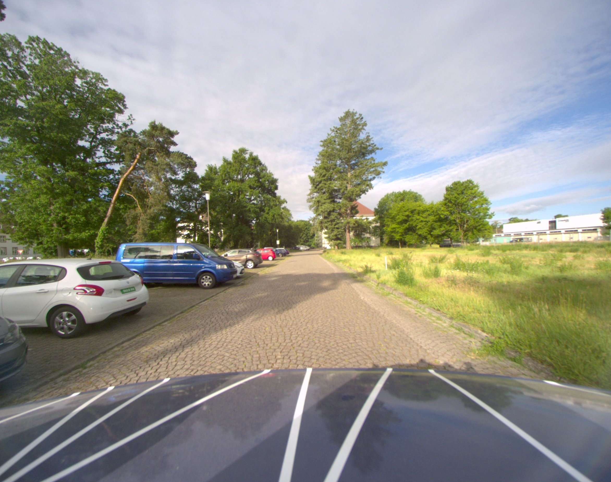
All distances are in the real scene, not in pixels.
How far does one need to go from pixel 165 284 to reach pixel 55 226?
3346cm

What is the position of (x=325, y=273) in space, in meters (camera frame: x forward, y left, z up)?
(14.42, -1.23, -2.02)

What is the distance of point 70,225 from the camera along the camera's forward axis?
1206 inches

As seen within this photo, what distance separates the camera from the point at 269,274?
49.1 feet

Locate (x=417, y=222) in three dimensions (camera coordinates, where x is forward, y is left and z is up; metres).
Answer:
(49.18, -23.58, 3.83)

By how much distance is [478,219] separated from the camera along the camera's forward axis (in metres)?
35.4

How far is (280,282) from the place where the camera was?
445 inches

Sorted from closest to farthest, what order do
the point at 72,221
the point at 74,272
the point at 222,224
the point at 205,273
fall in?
the point at 74,272
the point at 205,273
the point at 72,221
the point at 222,224

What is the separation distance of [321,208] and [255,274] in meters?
36.8

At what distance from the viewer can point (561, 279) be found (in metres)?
8.08

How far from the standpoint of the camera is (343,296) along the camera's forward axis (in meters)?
7.89

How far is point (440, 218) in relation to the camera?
4295 cm

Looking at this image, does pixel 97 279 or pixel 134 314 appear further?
pixel 134 314

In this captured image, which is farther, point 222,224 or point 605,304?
point 222,224

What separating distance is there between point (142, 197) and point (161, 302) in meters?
33.7

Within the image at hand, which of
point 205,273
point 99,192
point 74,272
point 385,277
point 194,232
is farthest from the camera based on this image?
point 194,232

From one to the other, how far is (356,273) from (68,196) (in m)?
36.6

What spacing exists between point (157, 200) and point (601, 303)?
4217cm

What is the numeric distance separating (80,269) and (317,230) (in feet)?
163

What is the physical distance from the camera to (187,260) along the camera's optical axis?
10628mm

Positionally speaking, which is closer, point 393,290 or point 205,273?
point 393,290

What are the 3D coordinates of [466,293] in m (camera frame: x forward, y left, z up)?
(6.50, -4.52, -1.48)

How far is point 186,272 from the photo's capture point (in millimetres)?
9620
